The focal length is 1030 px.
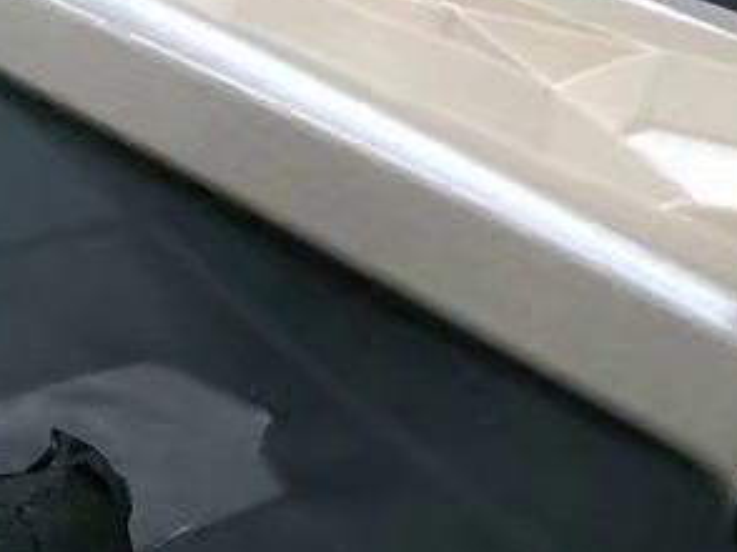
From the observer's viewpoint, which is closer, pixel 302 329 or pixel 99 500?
pixel 99 500

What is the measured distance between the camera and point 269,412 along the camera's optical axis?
22.7cm

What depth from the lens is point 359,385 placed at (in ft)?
0.792

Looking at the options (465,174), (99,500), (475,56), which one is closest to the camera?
(99,500)

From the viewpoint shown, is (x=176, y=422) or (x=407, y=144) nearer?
(x=176, y=422)

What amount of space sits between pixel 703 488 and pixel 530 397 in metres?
0.046

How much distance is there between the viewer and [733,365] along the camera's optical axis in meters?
0.224

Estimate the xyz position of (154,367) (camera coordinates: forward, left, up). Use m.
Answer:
(0.236, 0.049, -0.022)

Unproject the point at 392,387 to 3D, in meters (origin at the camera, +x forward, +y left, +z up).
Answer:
(0.244, -0.006, -0.027)

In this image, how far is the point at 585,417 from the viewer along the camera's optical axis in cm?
24.4

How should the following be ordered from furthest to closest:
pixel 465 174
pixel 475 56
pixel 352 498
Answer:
pixel 475 56, pixel 465 174, pixel 352 498

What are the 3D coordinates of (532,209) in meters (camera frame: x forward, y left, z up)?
(0.256, -0.041, 0.016)

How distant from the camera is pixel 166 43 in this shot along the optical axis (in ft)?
1.052

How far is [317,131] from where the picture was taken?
0.936 feet

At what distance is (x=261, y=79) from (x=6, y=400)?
129mm

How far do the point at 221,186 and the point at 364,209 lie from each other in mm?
52

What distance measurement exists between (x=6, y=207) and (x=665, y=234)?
180mm

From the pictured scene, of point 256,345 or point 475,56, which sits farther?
point 475,56

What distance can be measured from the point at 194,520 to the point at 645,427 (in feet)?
0.365

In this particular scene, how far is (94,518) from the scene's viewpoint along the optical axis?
0.089 m

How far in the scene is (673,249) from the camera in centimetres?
25.5

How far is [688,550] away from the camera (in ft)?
0.677

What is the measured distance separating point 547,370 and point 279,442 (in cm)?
7.5
